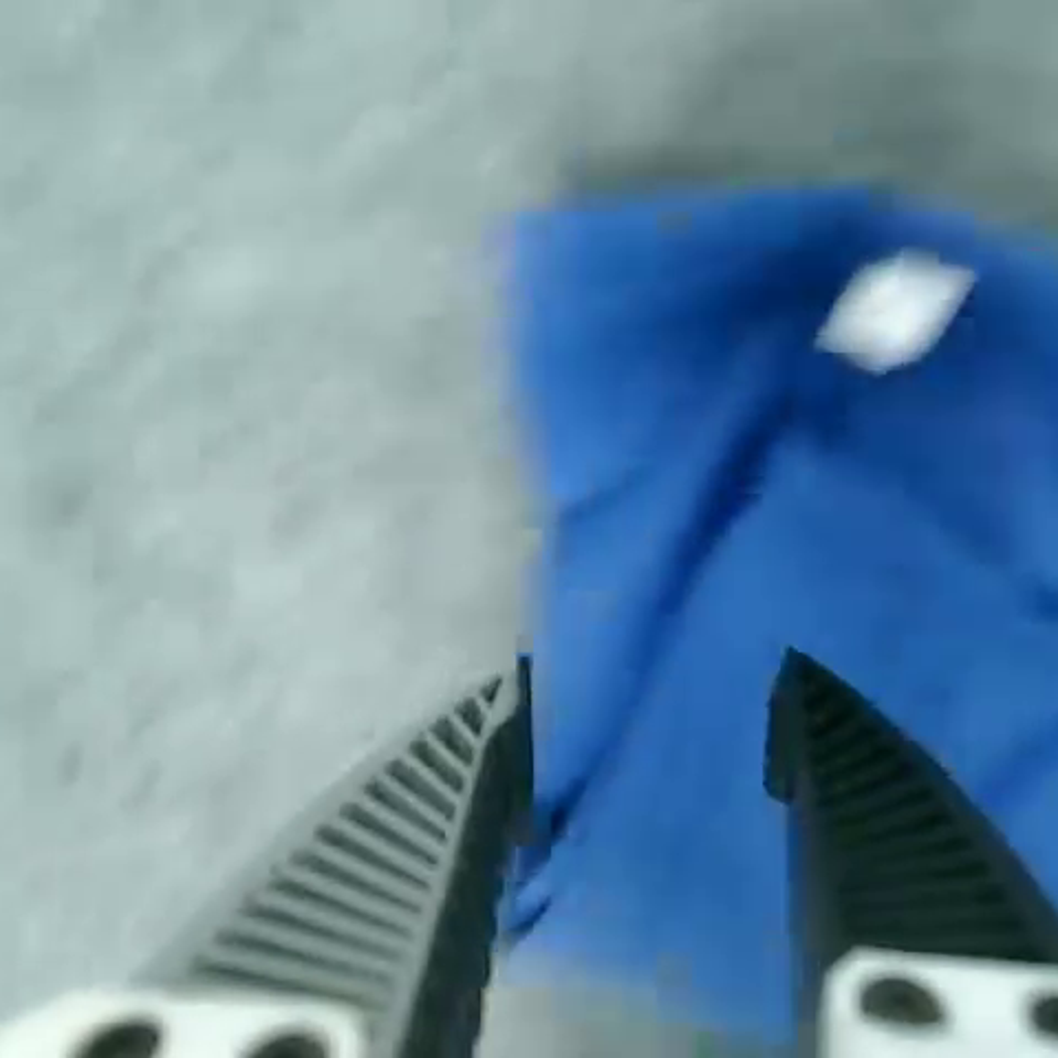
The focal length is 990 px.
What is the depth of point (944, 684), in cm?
20.7
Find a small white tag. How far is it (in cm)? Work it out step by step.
Pixel: (902, 298)
Opposite edges: (863, 366), (927, 255)
Span in pixels = √((927 − 863)² + (366 − 255)²) = 128 px
Physical span ≈ 2.3 cm
Depth = focal length × physical span / span in pixels = 990 × 2.3 / 128 = 17.8 cm
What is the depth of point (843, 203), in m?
0.182
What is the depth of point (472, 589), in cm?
20.1
